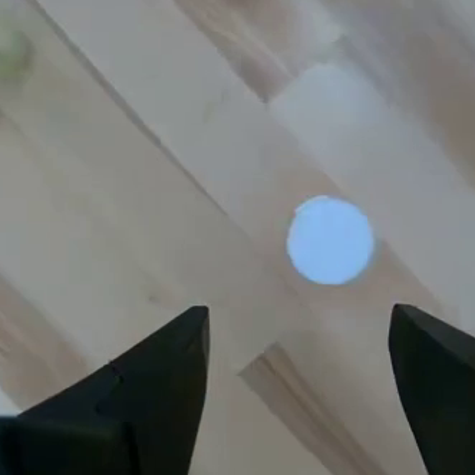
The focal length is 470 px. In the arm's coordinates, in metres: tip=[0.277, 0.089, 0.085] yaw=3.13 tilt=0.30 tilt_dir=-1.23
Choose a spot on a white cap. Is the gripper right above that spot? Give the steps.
White cap: pixel (330, 234)
Where the gripper would land: (307, 272)
Offset right in the picture: about 0.008 m
Offset up in the picture: about 0.020 m
Picture right, in the arm's axes = (cos(yaw), sin(yaw)) = (cos(3.13), sin(3.13)) = (-1.000, 0.012)
Picture up, in the arm's axes = (-sin(yaw), cos(yaw)) = (-0.012, -1.000)
Move = offset right * picture right + offset up * picture up = 0.008 * (-1.000, 0.012) + 0.020 * (-0.012, -1.000) = (-0.008, -0.020) m
Goal = tip + move = (0.277, 0.089) + (-0.008, -0.020) = (0.269, 0.069) m
Length of the move = sqrt((-0.008)^2 + (-0.020)^2) = 0.022 m
Lined up (within 0.02 m)? 0.022 >= 0.02, so no
